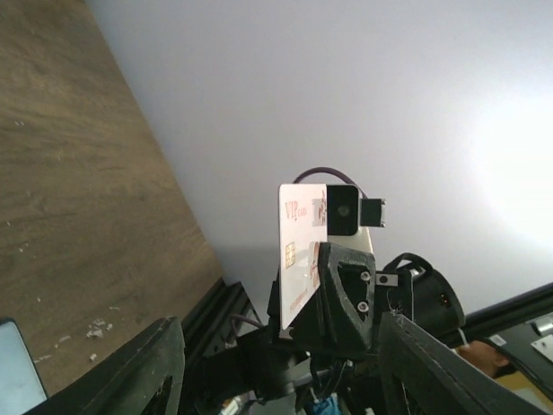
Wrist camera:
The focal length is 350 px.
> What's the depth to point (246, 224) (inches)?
It's roughly 30.4 in from the lens.
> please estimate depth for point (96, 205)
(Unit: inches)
Roughly 17.9 in.
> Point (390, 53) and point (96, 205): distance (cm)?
Around 60.5 cm.
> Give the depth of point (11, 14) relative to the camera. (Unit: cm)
Depth: 47.1 cm.
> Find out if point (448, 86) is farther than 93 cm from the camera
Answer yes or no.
no
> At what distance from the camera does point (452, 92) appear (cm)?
Estimated at 69.0 cm.
